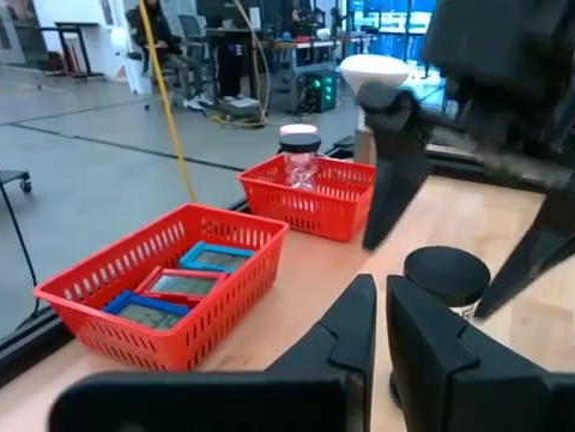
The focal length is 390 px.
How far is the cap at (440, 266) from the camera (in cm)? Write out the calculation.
True span: about 4.3 cm
Edges: (414, 249), (482, 295)
Span in the image = sqrt((482 - 414)^2 + (295 - 249)^2) = 82 px
Distance from the camera = focal length * true span / span in the image = 390 * 4.3 / 82 = 20.5 cm
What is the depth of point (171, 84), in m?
4.252
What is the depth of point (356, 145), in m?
0.562
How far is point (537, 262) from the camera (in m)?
0.180
